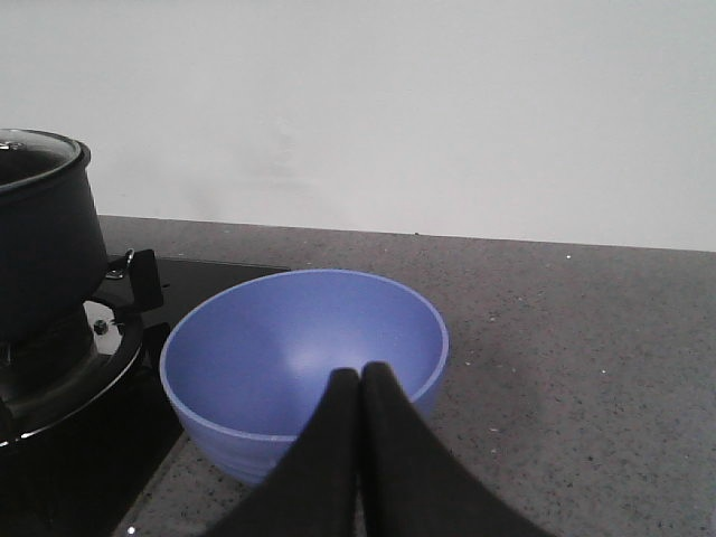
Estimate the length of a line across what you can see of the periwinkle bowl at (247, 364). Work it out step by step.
True size ≈ 14.6 cm
Edges: (176, 412), (436, 309)
Size in the image = √((436 - 176)² + (412 - 309)²) = 280 px
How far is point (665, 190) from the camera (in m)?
0.50
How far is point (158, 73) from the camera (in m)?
0.56
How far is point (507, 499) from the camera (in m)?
0.28
